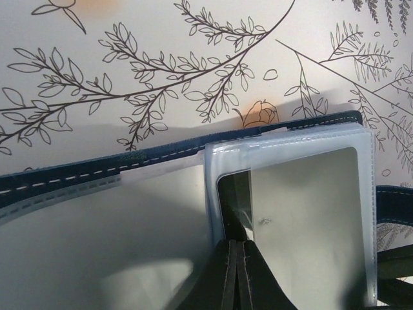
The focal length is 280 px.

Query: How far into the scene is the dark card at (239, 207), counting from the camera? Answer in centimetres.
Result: 9.2
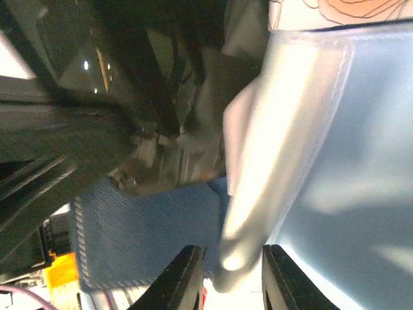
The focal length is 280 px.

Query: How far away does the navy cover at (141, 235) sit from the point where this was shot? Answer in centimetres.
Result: 12.3
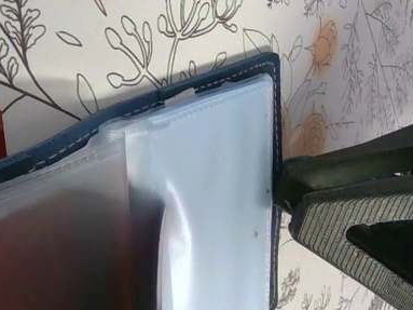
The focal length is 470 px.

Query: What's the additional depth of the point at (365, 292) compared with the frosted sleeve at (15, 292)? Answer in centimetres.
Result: 22.9
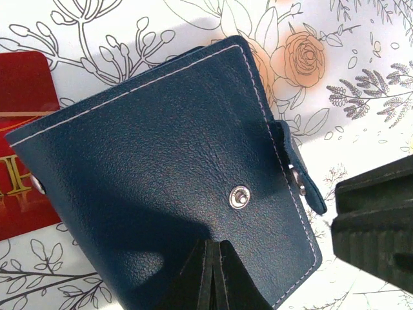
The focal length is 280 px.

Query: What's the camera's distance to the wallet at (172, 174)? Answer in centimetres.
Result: 8.9
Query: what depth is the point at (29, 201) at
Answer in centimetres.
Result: 8.7
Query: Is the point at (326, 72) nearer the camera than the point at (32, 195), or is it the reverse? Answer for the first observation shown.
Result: point at (32, 195)
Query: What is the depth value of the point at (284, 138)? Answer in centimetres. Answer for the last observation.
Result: 10.3
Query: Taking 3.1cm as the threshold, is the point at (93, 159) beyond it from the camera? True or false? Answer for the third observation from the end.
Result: true
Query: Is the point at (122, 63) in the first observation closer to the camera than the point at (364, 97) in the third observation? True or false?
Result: true
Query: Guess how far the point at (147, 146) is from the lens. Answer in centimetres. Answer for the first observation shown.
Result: 8.7
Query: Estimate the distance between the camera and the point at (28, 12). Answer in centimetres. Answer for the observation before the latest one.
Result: 8.5
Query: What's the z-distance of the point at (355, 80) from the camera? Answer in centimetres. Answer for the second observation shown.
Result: 8.1
